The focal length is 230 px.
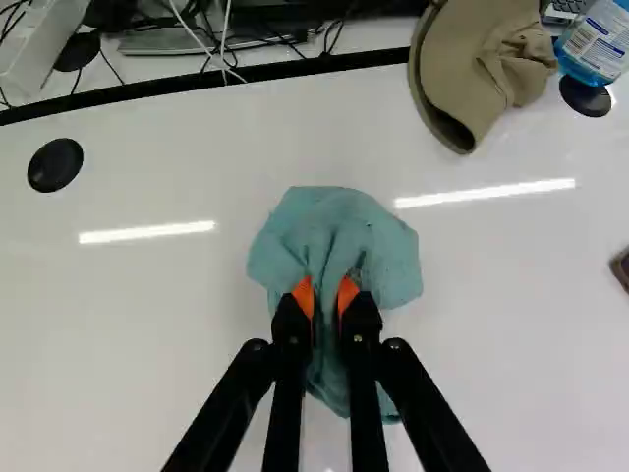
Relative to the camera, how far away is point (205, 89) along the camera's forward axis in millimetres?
359

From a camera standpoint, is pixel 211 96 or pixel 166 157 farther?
pixel 211 96

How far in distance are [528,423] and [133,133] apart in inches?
24.88

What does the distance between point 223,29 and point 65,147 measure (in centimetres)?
29.6

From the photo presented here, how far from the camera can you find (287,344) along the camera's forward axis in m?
0.117

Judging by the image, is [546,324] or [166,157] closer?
[546,324]

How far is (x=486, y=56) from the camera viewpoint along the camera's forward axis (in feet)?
1.089

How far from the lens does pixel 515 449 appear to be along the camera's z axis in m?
0.248

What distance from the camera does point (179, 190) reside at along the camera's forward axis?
320 mm

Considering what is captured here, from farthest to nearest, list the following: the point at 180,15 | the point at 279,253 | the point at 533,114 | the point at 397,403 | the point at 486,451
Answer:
the point at 533,114, the point at 180,15, the point at 486,451, the point at 279,253, the point at 397,403

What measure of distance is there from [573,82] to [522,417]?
19.79 inches

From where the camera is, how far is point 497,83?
321mm

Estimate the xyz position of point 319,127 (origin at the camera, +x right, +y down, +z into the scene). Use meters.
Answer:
(-0.006, -0.172, 0.345)

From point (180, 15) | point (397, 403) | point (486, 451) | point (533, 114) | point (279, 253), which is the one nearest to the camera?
point (397, 403)

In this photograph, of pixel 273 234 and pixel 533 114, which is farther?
pixel 533 114

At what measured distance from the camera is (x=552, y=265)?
296 millimetres

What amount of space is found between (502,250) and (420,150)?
0.173 m

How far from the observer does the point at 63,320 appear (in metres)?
0.279

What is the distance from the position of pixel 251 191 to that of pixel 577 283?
0.439 metres

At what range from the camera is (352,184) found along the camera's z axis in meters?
0.324

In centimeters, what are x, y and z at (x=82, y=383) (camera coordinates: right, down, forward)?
(-28.2, 16.3, 26.2)

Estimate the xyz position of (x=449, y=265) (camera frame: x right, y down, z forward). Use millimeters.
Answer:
(160, 26, 297)

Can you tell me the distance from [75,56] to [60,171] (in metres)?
0.217
